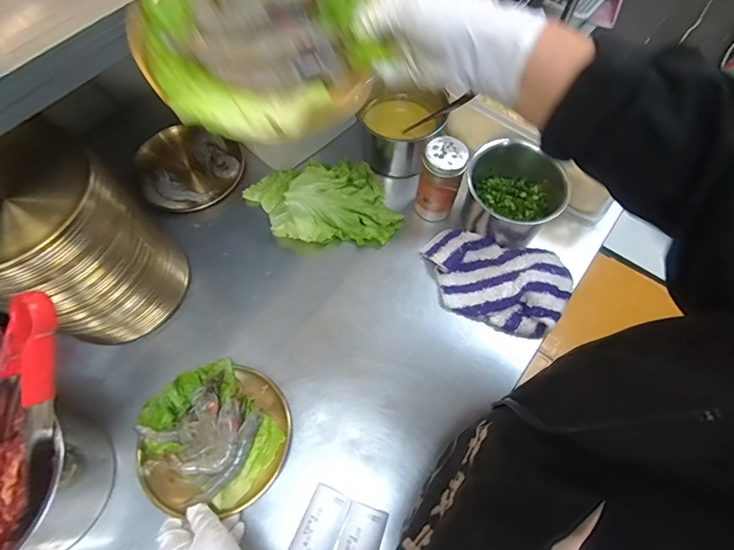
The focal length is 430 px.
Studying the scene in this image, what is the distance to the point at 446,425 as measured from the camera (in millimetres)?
522

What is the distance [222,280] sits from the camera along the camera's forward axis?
0.621 m

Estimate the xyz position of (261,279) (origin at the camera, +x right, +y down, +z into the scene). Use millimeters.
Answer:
(-146, 6, 618)

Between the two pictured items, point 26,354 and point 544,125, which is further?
point 26,354

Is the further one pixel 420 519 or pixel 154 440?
pixel 154 440

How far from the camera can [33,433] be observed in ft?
1.340

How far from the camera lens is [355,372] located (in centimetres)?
55.2

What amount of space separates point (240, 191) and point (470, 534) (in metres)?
0.566

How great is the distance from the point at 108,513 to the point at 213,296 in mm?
272

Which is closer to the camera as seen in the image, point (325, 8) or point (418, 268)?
point (325, 8)

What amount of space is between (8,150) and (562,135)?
50.7cm

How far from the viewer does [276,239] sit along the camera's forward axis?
0.635 meters

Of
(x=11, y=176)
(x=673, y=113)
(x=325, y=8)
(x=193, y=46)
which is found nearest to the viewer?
(x=673, y=113)

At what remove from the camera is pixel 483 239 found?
59.9 cm

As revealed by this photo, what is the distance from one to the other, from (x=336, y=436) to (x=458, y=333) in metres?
0.202

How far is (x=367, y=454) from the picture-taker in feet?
1.697

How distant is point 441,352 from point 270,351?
0.223 m

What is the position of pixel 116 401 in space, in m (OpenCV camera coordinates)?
(-0.308, 0.157, 0.552)

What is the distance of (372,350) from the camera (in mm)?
563

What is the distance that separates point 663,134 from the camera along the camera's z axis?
0.284 m

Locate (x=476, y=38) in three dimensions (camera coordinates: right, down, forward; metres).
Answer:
(0.077, -0.166, 0.300)

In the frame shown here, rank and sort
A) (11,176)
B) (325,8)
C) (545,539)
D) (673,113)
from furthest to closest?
(11,176) → (325,8) → (673,113) → (545,539)

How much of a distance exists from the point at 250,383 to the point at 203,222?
0.837 feet
